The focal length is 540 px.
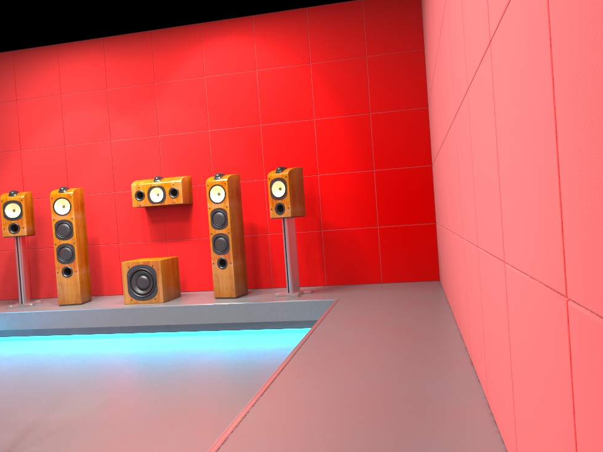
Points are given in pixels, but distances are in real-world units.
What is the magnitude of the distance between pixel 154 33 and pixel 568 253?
5.09 m

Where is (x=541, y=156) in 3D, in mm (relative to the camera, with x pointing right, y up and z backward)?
(363, 106, -813)

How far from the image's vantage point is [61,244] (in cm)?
475

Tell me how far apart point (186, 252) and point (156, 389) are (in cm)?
227

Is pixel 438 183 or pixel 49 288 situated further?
pixel 49 288

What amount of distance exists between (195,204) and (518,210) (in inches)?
169

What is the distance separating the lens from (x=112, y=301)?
4.84 m

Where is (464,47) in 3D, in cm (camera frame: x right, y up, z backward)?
(52, 57, -171)

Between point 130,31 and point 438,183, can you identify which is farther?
point 130,31

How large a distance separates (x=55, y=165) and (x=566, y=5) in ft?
17.9

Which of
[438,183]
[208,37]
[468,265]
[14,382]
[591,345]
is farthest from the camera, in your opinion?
[208,37]

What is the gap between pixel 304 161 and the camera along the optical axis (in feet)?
15.9

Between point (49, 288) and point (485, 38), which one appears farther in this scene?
point (49, 288)

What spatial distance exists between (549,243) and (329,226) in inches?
159

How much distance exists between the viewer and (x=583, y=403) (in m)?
0.68

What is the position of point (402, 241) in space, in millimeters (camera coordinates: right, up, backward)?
(885, -138, -4709)

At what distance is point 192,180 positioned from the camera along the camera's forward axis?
5.08 metres

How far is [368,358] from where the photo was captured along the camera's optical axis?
2360mm

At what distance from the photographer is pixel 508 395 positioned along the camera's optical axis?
4.25 ft

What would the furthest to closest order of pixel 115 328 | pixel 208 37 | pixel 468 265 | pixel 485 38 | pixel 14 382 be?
1. pixel 208 37
2. pixel 115 328
3. pixel 14 382
4. pixel 468 265
5. pixel 485 38

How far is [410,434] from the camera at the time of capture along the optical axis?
153 centimetres

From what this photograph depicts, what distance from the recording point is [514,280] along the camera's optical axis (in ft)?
3.63

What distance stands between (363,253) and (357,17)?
2.07m
